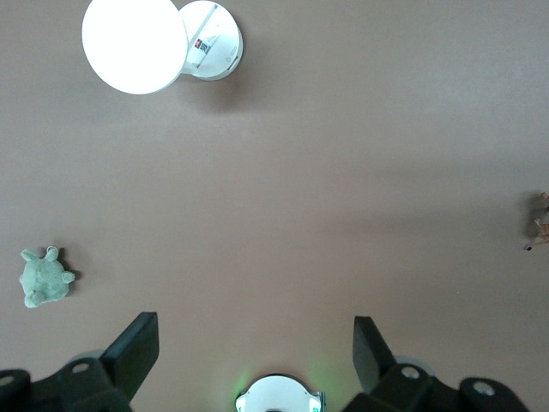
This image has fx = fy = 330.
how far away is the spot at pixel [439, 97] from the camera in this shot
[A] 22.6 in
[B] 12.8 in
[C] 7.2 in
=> A
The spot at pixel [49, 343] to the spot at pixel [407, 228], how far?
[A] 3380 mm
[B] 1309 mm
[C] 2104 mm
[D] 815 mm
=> D
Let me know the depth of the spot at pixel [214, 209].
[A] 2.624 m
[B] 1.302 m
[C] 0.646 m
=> C
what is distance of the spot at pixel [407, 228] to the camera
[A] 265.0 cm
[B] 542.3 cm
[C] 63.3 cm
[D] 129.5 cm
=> C
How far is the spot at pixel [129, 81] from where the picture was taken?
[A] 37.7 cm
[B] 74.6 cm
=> A
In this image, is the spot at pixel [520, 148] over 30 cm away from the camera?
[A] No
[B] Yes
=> B
